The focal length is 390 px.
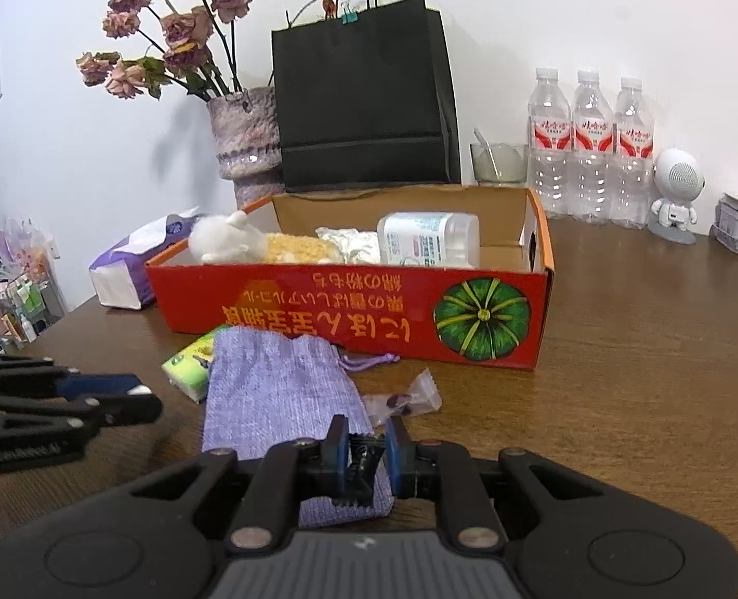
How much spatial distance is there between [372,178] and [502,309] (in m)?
0.373

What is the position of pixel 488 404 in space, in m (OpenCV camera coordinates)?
(0.071, 0.061, 0.215)

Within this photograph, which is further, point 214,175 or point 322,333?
point 214,175

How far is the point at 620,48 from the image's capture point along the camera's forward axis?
39.1 centimetres

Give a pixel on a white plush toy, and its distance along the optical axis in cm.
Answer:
(227,237), 28.6 cm

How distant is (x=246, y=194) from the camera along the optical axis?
0.632 m

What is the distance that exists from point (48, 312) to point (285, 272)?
2017 millimetres

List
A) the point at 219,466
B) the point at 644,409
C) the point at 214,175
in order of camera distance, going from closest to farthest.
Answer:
the point at 219,466 < the point at 644,409 < the point at 214,175

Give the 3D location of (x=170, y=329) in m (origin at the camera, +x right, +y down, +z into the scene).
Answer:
(-0.200, 0.027, 0.352)

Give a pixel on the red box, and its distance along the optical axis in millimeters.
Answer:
[345,312], 260 millimeters

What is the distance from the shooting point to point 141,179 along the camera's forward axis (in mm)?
872

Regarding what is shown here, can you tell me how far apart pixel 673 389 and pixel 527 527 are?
0.218 m

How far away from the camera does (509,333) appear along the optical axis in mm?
225

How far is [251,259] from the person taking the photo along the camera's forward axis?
12.03 inches

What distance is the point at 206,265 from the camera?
280 millimetres

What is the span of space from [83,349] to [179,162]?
60.7 cm

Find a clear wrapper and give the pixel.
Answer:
(406,400)

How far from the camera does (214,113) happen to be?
558 mm

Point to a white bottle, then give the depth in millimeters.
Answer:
[427, 240], 322 millimeters

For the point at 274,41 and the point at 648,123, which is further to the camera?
the point at 274,41

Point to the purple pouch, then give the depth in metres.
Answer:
(282,394), 0.219 metres

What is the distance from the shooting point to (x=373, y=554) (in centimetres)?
4.9
